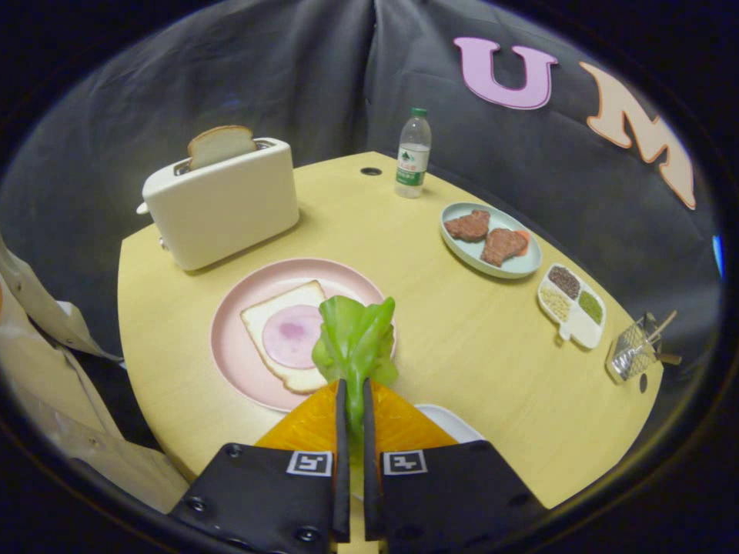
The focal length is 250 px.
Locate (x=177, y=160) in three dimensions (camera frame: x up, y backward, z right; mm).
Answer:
(428, -527, -587)

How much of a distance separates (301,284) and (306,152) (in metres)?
0.74

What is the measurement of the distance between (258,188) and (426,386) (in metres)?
0.36

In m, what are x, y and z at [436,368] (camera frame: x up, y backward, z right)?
(-0.123, -0.275, 0.081)

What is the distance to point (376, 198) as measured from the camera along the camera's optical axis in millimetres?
528

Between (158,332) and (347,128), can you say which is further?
(347,128)

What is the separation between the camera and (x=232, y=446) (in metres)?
0.06

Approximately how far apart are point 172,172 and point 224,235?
0.468 ft

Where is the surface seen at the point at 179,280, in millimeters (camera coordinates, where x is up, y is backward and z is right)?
(-3, -323, -304)

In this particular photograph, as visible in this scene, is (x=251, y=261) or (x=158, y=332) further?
(x=251, y=261)

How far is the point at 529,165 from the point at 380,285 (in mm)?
522

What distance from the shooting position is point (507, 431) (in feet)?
0.69

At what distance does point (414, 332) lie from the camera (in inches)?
12.14

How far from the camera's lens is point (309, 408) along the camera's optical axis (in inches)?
4.04

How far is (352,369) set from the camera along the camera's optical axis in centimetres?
13.5

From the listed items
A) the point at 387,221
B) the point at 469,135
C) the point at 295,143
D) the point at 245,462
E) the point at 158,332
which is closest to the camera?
the point at 245,462

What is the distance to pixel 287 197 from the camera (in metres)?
0.36

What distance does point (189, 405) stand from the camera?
0.20 metres

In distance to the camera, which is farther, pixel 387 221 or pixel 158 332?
pixel 387 221

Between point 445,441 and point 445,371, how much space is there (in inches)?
8.40

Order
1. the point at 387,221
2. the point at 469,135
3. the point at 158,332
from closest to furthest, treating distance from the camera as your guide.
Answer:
the point at 158,332
the point at 387,221
the point at 469,135

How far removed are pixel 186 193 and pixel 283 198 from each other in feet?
0.50

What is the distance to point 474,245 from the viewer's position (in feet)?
1.39
